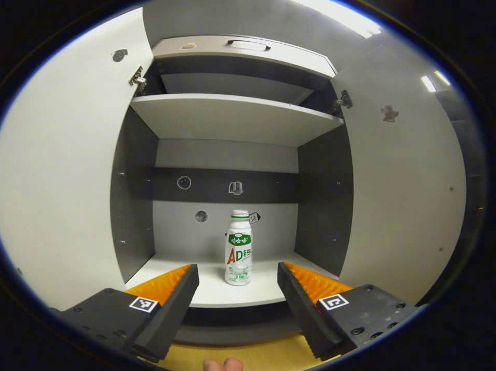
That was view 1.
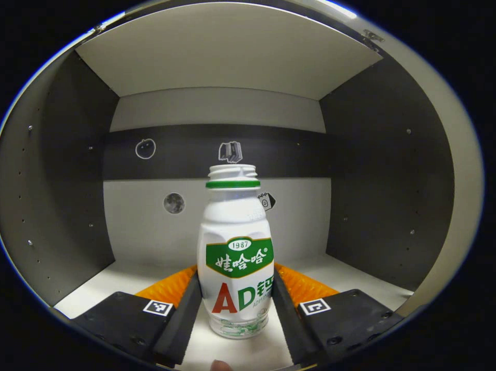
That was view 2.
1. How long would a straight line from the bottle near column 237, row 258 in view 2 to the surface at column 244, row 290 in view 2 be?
roughly 31mm
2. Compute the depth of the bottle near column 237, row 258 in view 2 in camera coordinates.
The bottle near column 237, row 258 in view 2 sits about 91mm away.
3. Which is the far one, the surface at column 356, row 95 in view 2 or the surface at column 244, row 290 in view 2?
That's the surface at column 356, row 95 in view 2.
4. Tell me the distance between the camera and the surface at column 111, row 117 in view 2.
Roughly 237mm.
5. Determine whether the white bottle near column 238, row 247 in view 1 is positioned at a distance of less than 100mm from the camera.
no
